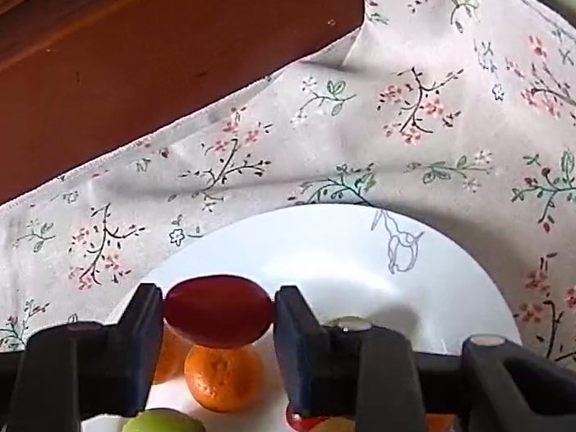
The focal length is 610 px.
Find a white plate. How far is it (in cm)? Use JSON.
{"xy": [389, 268], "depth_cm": 25.8}
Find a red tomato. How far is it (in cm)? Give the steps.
Position in the image: (220, 309)
Endpoints: (217, 275), (217, 348)
Apparent size = 348 - 275 = 73 px
Actual size: about 1.7 cm
Distance = focal length * actual size / apparent size = 610 * 1.7 / 73 = 14.2 cm
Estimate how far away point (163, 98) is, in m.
0.386
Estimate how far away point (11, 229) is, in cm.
40.1
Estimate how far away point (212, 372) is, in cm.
23.5
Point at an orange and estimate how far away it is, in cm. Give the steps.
Position in the image: (224, 379)
Endpoints: (186, 379), (263, 379)
Apparent size = 263 - 186 = 77 px
Actual size: about 3.2 cm
Distance = focal length * actual size / apparent size = 610 * 3.2 / 77 = 25.4 cm
